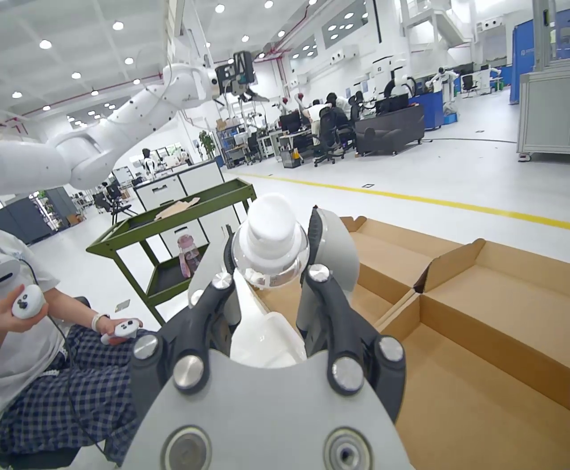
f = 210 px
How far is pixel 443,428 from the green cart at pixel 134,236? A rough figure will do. about 1.0 m
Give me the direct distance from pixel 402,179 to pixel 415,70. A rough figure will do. about 4.9 m
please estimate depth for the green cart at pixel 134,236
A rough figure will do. about 0.9 m
